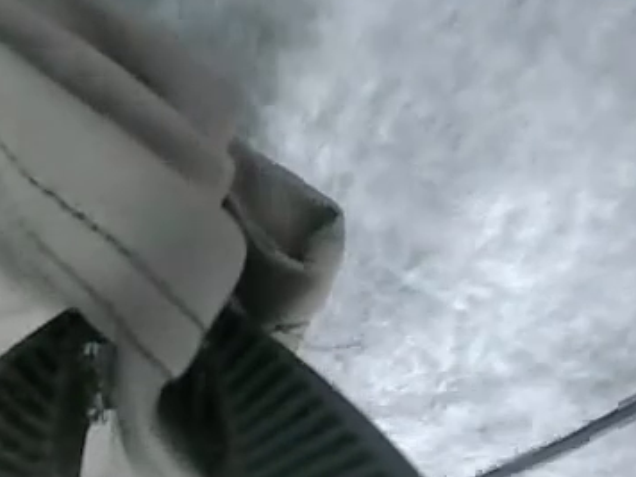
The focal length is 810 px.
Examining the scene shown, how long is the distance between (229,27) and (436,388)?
9.5 centimetres

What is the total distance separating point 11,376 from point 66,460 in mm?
13

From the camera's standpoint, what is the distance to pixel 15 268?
13.3 cm

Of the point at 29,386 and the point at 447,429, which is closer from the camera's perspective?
the point at 29,386

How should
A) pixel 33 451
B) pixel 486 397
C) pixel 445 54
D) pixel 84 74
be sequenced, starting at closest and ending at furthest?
pixel 33 451
pixel 84 74
pixel 445 54
pixel 486 397

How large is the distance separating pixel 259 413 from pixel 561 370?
0.10m

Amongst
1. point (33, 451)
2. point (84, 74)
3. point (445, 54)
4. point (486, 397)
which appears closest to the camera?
point (33, 451)

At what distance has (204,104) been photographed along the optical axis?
5.85 inches

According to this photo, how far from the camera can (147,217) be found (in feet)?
0.41

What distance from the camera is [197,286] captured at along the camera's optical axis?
12.4 centimetres

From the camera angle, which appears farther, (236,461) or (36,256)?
(36,256)

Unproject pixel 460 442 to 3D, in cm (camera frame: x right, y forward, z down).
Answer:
(3.3, 20.0, 4.8)

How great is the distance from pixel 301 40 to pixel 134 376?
67mm

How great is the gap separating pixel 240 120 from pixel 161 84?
1.7 cm

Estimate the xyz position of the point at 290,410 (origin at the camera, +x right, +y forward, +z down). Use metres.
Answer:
(-0.004, 0.106, 0.022)

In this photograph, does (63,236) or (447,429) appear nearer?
(63,236)

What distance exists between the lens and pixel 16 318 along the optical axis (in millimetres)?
138

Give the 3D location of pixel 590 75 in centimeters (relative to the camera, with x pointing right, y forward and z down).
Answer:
(4.9, 15.4, -2.9)

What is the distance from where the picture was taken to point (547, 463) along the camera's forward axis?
0.20m

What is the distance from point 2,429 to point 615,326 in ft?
0.44

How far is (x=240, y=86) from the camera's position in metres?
0.15

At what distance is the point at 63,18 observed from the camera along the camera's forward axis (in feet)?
0.42

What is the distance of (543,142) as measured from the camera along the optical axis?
16.0 centimetres
